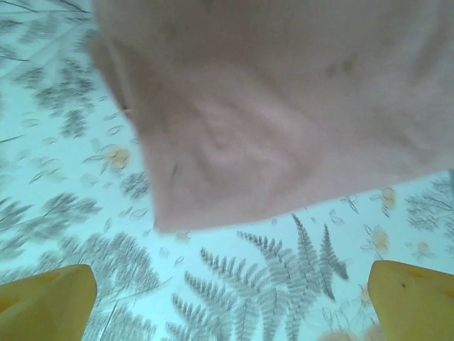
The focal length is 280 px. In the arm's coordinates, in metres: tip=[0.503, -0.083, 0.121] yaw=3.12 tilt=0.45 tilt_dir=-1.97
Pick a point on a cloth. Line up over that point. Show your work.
Cloth: pixel (272, 108)
Going straight down, the gripper lands at: (205, 221)
Error right in the image ≈ 0.041 m
Error up in the image ≈ 0.072 m
Image right, in the arm's axes = (cos(yaw), sin(yaw)) = (cos(3.12), sin(3.12)) = (-1.000, 0.022)
Image up, in the arm's axes = (-sin(yaw), cos(yaw)) = (-0.022, -1.000)
Move = error right * image right + error up * image up = 0.041 * (-1.000, 0.022) + 0.072 * (-0.022, -1.000) = (-0.043, -0.071) m
Goal = tip + move = (0.503, -0.083) + (-0.043, -0.071) = (0.460, -0.154) m
Length of the move = sqrt((-0.043)^2 + (-0.071)^2) = 0.083 m
Lined up already (within 0.02 m)? 0.083 >= 0.02, so no
